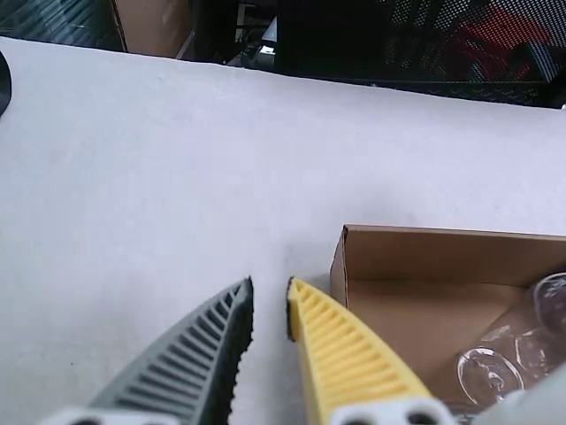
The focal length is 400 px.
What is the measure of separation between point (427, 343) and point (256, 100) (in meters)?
0.211

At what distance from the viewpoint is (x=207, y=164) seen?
0.916ft

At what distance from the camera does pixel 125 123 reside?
0.289m

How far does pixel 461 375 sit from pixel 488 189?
14.3 cm

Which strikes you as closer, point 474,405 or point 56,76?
point 474,405

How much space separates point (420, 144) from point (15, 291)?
11.36 inches

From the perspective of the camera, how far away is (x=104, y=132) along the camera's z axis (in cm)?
28.3

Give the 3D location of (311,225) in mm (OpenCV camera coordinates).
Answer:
(23, 10, 267)

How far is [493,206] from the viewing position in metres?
0.292

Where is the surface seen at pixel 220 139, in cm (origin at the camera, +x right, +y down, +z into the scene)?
(-4.2, -5.2, 29.2)

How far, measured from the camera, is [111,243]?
0.241m

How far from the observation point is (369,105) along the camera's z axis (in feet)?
1.080

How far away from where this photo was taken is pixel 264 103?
0.316 meters

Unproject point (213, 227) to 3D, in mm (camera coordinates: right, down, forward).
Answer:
(-41, 10, 255)

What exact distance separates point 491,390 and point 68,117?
317mm

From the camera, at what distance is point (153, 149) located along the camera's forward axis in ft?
0.921

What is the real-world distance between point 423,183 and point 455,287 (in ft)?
0.267

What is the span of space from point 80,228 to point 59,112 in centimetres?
9.9

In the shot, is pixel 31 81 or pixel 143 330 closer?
pixel 143 330

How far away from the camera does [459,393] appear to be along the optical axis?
21.6cm
